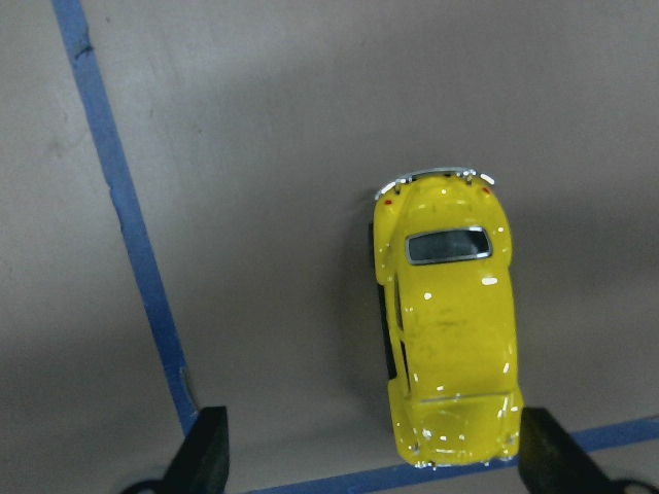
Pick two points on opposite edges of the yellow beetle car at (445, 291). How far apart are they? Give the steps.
True size ≈ 10.2 cm
Endpoints: (437, 170), (458, 464)
Size in pixels = √((458 − 437)² + (464 − 170)²) = 295 px
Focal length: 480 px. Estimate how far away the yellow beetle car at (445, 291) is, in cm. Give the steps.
Distance = focal length × true size / size in pixels = 480 × 10.2 / 295 = 16.6 cm
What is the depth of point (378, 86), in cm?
17.2
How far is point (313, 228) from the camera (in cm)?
18.2
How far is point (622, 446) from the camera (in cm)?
18.9
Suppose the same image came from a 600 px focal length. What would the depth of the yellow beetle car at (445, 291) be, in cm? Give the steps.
Distance = focal length × true size / size in pixels = 600 × 10.2 / 295 = 20.7 cm
